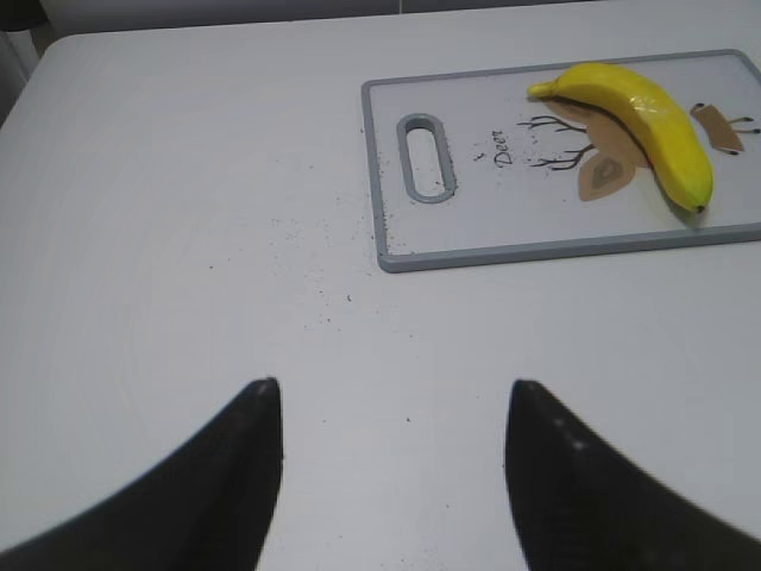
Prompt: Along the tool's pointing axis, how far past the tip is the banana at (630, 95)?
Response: Approx. 15.3 in

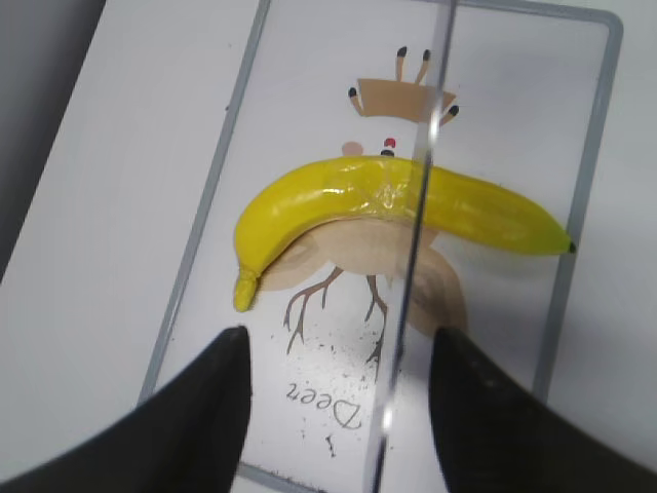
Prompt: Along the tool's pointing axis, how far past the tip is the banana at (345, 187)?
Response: Approx. 6.5 in

